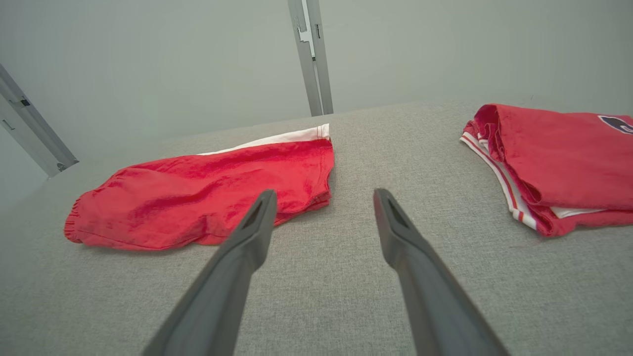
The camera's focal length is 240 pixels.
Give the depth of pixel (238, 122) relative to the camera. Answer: 83.1 cm
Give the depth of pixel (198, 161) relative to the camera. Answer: 33.6 cm
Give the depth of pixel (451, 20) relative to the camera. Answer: 63.4 cm
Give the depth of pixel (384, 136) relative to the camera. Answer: 36.4 cm
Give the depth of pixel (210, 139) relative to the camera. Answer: 48.5 cm
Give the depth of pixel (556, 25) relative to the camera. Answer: 61.7 cm
